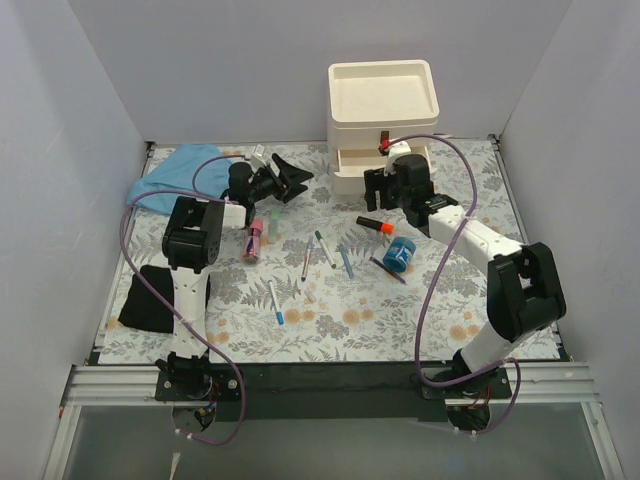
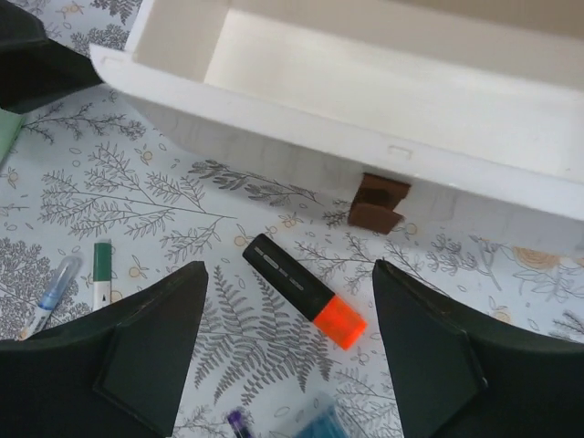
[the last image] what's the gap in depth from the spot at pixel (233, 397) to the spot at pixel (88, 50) 0.050 m
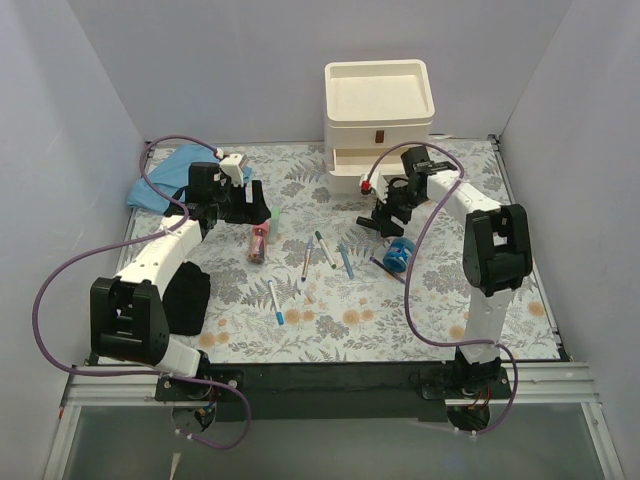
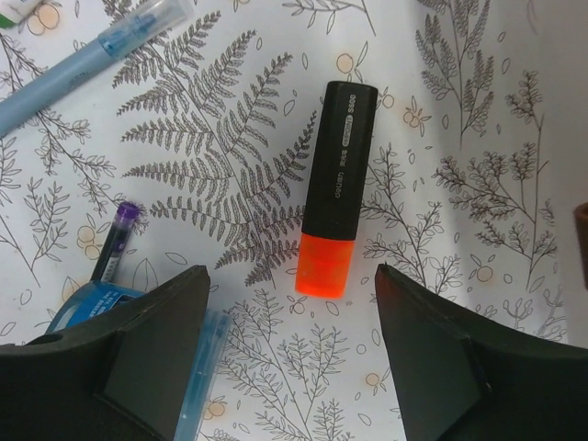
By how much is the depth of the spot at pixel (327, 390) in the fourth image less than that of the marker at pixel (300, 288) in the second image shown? 0.044 m
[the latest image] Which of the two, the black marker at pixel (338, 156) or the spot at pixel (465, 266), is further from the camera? the spot at pixel (465, 266)
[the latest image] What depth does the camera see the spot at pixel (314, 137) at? 0.180 m
